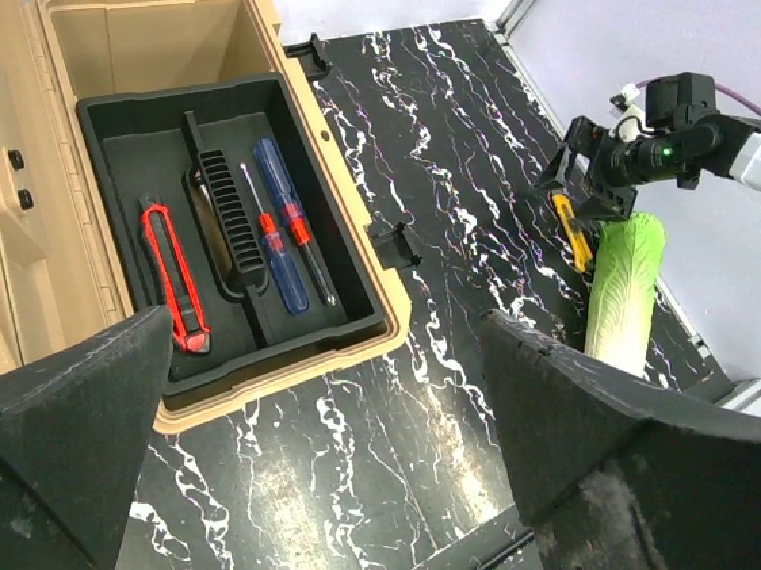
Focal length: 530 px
Operator: Report the distance the toolbox at (64, 106) lies ahead of the fingertips along the gripper's heading. Use metres. Leave out the unit.
Robot: 0.322
Operator: Advance the TCP 0.8 meters along its approach direction: would it remain short of the black tray at (140, 153)? (yes/no)
Robot: no
Operator: Is the toolbox at (64, 106) to the gripper's left or to its right?
Robot: left
Operator: Left of the end effector or right of it, where's the black tray at (140, 153)?
Robot: left
